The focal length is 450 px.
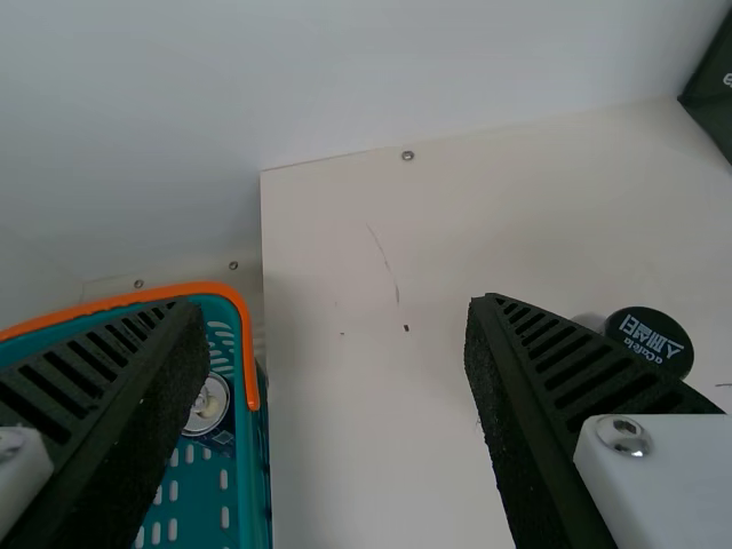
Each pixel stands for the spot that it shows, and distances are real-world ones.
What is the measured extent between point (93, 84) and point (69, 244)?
25.4 cm

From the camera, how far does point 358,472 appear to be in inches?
13.54

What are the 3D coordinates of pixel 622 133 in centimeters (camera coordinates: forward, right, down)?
(48.7, 28.3, -14.8)

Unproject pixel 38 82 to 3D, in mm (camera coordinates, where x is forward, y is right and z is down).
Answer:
(393, -292, -164)

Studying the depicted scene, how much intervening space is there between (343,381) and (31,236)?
446mm

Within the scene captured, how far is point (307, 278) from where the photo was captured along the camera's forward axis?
1.435 feet

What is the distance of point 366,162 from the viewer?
50.5cm

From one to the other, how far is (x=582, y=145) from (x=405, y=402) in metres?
0.338

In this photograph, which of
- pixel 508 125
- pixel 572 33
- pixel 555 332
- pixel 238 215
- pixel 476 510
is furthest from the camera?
pixel 238 215

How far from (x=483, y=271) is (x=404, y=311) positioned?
84 millimetres

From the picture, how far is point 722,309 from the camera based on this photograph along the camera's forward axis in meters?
0.376

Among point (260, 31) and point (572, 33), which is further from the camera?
point (572, 33)

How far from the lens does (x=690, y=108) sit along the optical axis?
0.487 meters

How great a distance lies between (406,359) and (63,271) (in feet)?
1.673

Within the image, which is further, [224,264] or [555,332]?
[224,264]

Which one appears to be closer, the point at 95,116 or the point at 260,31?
the point at 260,31

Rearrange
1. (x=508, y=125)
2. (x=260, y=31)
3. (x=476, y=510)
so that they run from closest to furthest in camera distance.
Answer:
(x=476, y=510)
(x=260, y=31)
(x=508, y=125)

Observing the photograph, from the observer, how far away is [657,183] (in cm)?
44.9

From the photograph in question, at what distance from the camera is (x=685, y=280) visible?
1.289ft

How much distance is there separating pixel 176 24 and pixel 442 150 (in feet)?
0.940

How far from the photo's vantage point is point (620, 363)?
86mm

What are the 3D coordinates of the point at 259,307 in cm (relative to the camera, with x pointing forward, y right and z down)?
(57.9, -13.9, 5.1)

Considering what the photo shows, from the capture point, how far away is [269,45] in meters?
0.395
